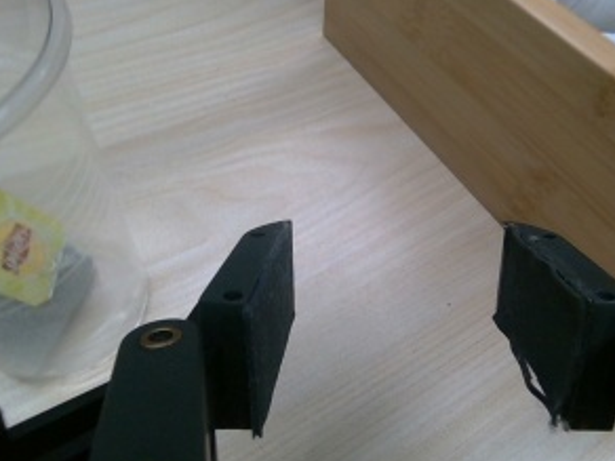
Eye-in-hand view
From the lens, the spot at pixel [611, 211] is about 13 centimeters away.
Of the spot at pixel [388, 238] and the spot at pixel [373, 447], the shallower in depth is the spot at pixel [373, 447].
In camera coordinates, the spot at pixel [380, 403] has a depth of 14 centimeters.
